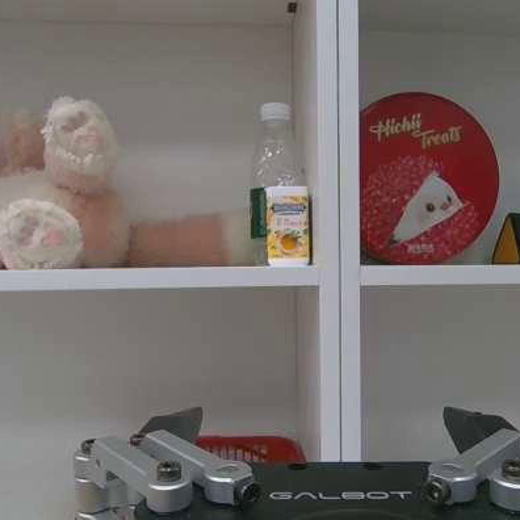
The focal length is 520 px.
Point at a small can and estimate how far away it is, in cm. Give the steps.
Pixel: (288, 202)
Opposite edges: (266, 226), (308, 225)
Span in pixels = √((308 - 266)² + (226 - 225)²) = 42 px
Actual span ≈ 4.1 cm
Depth = focal length × actual span / span in pixels = 520 × 4.1 / 42 = 50.8 cm
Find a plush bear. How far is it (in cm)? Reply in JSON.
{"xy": [57, 216], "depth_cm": 47.6}
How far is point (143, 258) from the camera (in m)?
0.633
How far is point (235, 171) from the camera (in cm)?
69.2
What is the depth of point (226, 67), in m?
0.683
